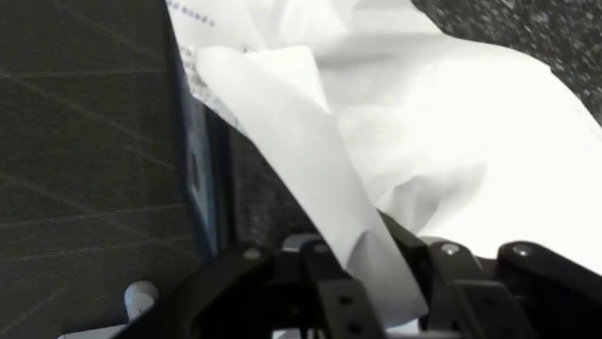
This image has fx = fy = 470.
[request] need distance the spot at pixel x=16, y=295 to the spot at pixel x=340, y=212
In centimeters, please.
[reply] Approximately 108.3 centimeters.
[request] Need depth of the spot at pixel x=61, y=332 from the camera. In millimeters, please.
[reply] Approximately 1026 millimeters.
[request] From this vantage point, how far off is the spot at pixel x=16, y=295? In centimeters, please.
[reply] Approximately 97.8 centimeters.
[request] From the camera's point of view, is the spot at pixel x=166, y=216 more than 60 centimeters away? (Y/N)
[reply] Y.
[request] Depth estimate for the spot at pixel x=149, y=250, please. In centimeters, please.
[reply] Approximately 104.5 centimeters.
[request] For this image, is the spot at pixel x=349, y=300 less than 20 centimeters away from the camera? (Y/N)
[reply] Y.
